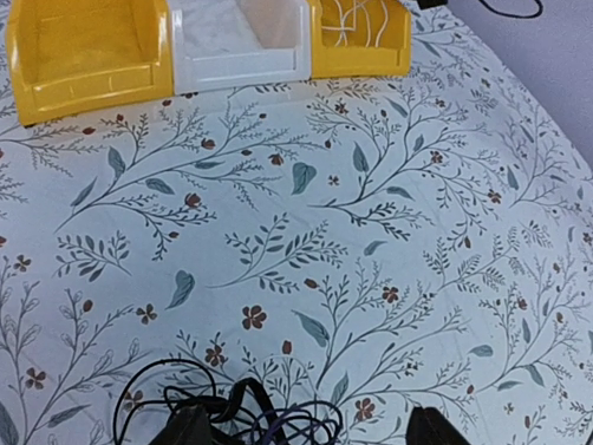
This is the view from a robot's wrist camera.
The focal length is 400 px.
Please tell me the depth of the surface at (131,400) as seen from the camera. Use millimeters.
208
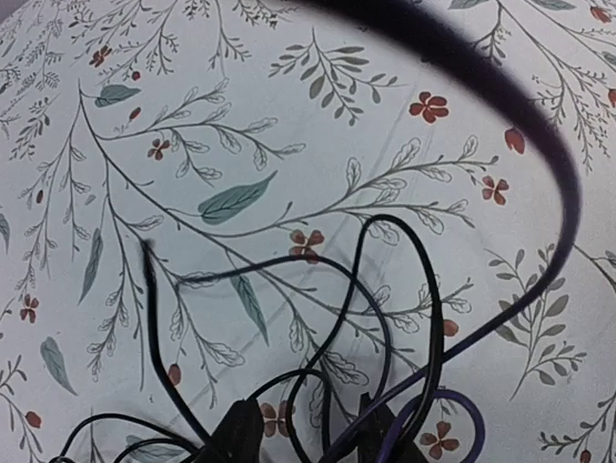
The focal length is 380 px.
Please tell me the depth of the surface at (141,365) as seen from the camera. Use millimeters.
131
